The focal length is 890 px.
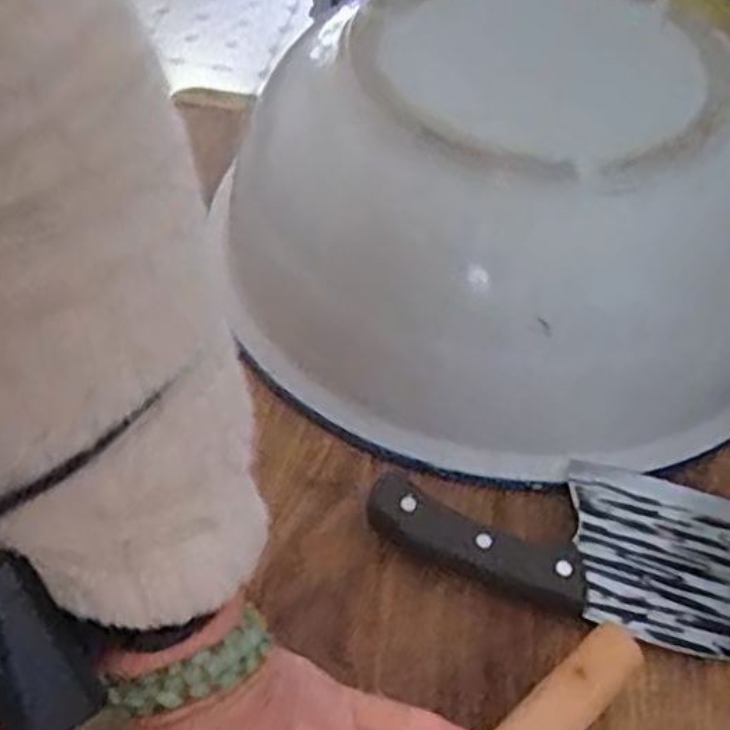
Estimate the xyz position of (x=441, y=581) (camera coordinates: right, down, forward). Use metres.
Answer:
(0.037, 0.104, 0.417)

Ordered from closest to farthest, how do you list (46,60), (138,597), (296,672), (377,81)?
(46,60) → (138,597) → (296,672) → (377,81)

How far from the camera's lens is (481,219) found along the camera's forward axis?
43.6cm

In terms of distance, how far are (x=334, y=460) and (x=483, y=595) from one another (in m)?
0.111

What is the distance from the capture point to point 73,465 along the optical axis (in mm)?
300

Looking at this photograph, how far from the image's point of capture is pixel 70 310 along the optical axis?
282 millimetres

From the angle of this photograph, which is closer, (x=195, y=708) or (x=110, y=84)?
(x=110, y=84)

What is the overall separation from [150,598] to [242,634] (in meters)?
0.060

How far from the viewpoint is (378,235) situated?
45.6cm

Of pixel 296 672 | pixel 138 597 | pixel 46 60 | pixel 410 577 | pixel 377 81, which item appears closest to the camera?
pixel 46 60

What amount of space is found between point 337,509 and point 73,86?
0.824ft

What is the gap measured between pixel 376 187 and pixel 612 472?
0.191 m

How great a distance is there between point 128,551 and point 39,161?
12.9 cm

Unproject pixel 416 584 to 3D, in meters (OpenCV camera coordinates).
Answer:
(0.025, 0.106, 0.419)

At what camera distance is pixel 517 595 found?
0.408m

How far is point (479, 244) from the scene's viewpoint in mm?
441

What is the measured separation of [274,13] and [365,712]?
240.1 cm

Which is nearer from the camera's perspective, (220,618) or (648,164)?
(220,618)

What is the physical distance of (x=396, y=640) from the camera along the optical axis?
1.347ft

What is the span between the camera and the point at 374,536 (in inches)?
16.92

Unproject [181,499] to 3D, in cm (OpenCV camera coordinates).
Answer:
(-6.4, 4.8, 31.4)

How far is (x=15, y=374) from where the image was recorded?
288 mm

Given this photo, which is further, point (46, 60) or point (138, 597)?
point (138, 597)
